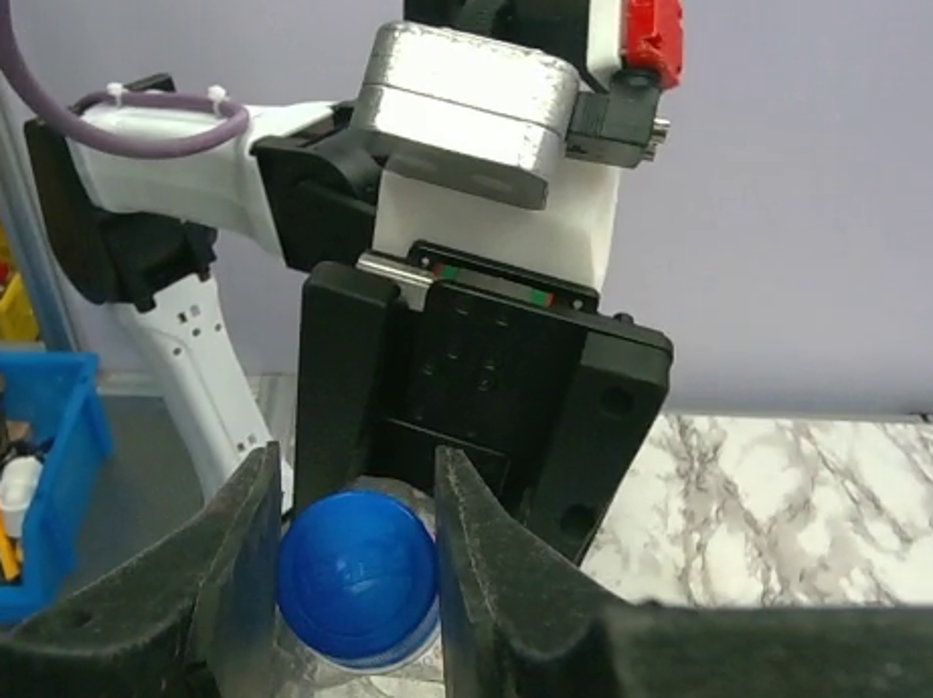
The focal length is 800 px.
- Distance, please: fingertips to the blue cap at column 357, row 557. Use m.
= 0.018
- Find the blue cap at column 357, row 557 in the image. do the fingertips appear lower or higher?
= higher
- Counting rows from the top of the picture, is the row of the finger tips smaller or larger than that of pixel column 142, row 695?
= smaller
